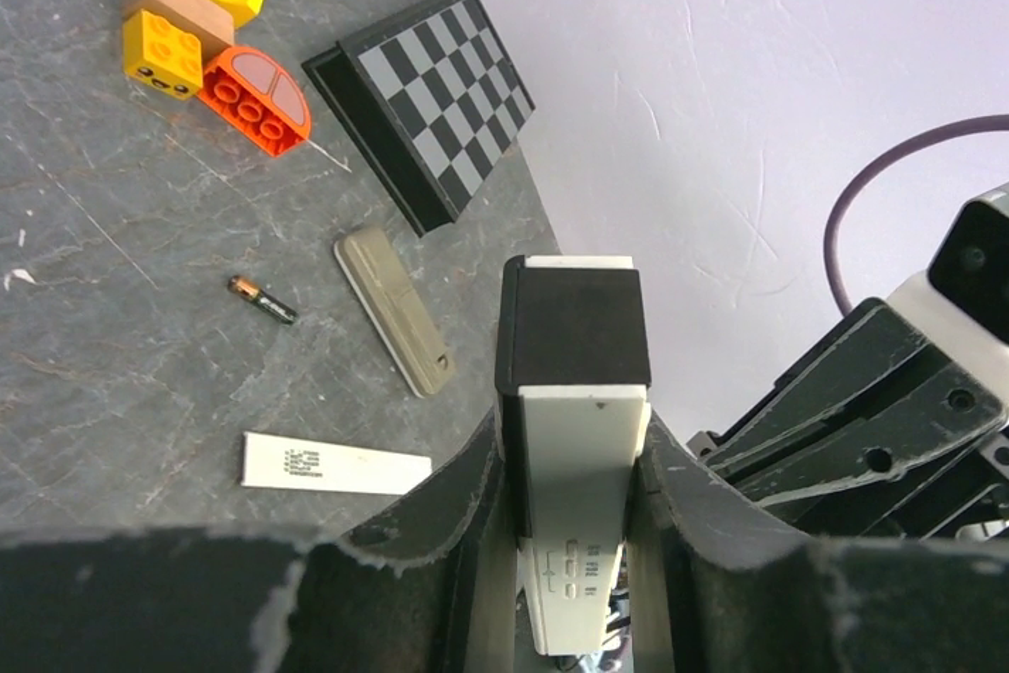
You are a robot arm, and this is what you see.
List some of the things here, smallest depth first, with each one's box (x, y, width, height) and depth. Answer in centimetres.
1. yellow toy block: [123, 10, 80, 89]; 32.4 cm
2. white rectangular box: [241, 432, 191, 62]; 34.2 cm
3. battery: [228, 275, 70, 49]; 34.8 cm
4. orange toy block: [197, 47, 115, 110]; 36.0 cm

